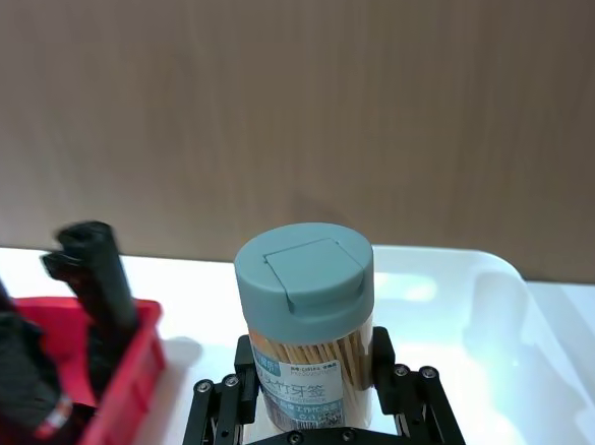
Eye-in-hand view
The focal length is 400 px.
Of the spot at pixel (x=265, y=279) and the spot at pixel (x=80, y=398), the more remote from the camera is the spot at pixel (x=80, y=398).
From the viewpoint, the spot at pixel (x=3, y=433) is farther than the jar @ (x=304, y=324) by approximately 12.6 cm.
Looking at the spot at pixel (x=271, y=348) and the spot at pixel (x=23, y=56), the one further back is the spot at pixel (x=23, y=56).
